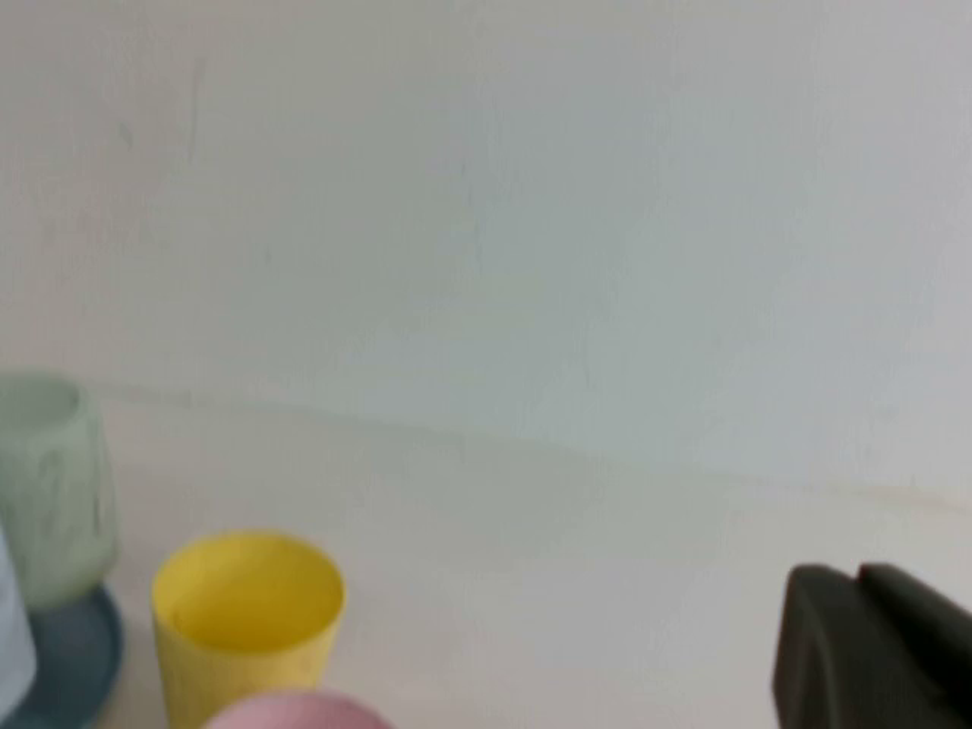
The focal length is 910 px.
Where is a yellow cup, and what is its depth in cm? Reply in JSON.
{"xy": [248, 603], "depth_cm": 39.9}
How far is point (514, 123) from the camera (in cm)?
53.4
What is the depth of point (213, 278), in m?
0.584
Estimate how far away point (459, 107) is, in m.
0.530
